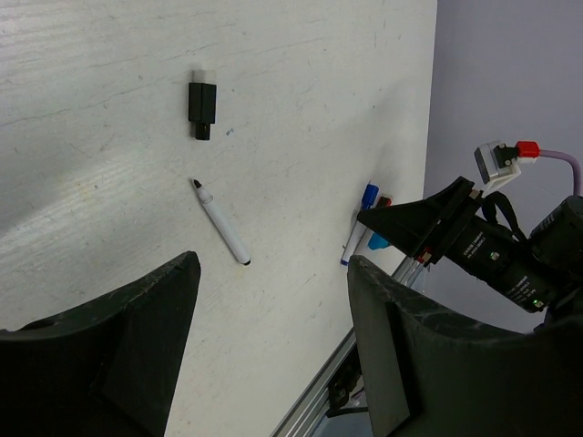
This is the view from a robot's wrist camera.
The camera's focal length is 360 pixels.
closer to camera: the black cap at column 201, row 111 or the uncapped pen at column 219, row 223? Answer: The black cap.
